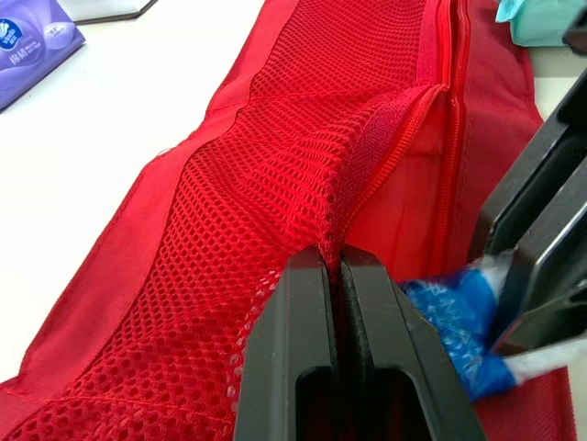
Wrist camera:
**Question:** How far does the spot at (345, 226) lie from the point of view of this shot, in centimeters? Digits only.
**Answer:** 9.3

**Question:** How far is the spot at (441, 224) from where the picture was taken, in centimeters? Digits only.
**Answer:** 12.8

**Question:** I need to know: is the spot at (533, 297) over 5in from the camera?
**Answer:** No.

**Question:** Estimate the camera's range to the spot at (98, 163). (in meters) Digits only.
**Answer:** 0.255

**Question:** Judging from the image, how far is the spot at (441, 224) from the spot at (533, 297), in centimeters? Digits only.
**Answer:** 5.0

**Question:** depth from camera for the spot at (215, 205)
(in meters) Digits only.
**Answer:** 0.141

